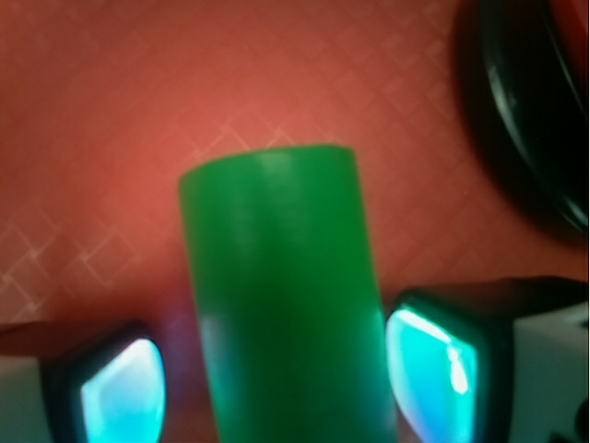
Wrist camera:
How far are the red tray at [112, 112] and point [475, 80] from each other? 0.117 metres.
camera to the red tray at [112, 112] distance pls 0.085 metres.
I'd like the distance from the camera to point [475, 80]. 0.099 metres.
what is distance of point [80, 78] to the camera 0.084 metres.
distance camera point [279, 110] 0.091 metres.
Depth reading at point [57, 30]? 0.083 metres.
